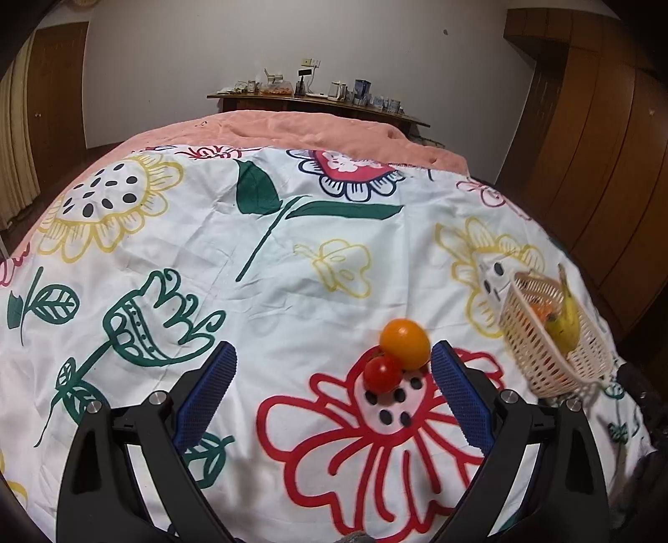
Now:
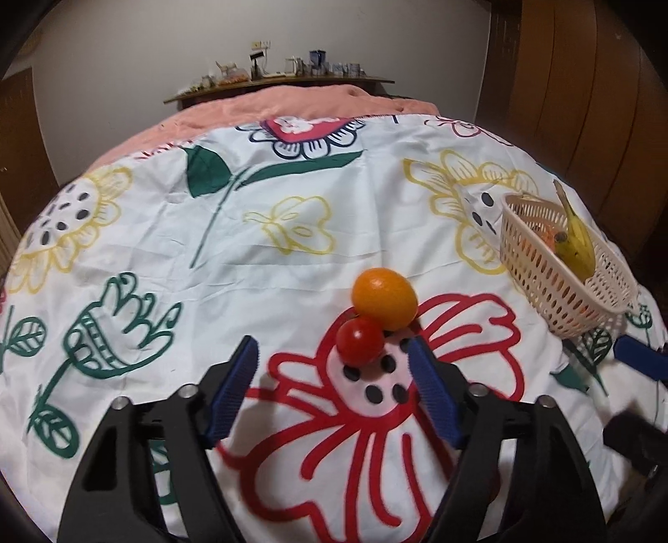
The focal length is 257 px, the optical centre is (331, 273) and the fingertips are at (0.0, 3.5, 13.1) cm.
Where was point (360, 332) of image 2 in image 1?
[385, 367]
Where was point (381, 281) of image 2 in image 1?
[406, 330]
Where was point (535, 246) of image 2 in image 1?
[530, 320]
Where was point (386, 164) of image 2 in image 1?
[421, 225]
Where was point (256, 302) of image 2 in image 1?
[302, 328]
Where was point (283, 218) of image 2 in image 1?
[331, 259]
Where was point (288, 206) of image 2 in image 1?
[335, 248]
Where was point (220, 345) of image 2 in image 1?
[267, 359]
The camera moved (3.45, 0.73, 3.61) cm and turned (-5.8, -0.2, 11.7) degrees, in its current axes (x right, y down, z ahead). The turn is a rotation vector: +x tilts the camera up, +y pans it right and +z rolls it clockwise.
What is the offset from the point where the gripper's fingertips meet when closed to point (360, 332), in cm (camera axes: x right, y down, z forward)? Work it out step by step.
In image 1: (385, 367)
Lens distortion: too large to triangulate
Estimated depth ≈ 14.4 cm
Right of the camera = (x - centre x) * depth / focal length = (360 - 331) * 14.4 / 257 = 1.6 cm
Down from the camera = (y - centre y) * depth / focal length = (332 - 273) * 14.4 / 257 = 3.3 cm
From the fingertips = (right, down, depth) - fingertips = (1.6, 3.3, 14.4) - (0.0, 3.5, 13.1) = (1.6, -0.2, 1.3) cm
Is that point where the fingertips would close? maybe
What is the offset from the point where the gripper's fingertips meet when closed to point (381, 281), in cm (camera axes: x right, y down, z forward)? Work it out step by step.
In image 1: (406, 330)
Lens distortion: too large to triangulate
Estimated depth ≈ 15.8 cm
Right of the camera = (x - centre x) * depth / focal length = (381 - 331) * 15.8 / 257 = 3.1 cm
Down from the camera = (y - centre y) * depth / focal length = (281 - 273) * 15.8 / 257 = 0.5 cm
From the fingertips = (right, down, depth) - fingertips = (3.1, 0.5, 15.8) - (0.0, 3.5, 13.1) = (3.1, -3.0, 2.7) cm
Is that point where the fingertips would close? no
